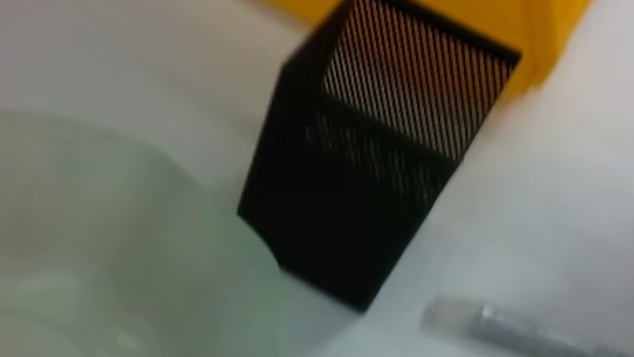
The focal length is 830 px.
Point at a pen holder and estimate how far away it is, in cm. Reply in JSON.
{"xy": [383, 100], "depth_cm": 37.0}
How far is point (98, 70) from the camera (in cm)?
43.5
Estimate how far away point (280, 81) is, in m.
0.300
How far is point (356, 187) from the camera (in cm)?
31.8
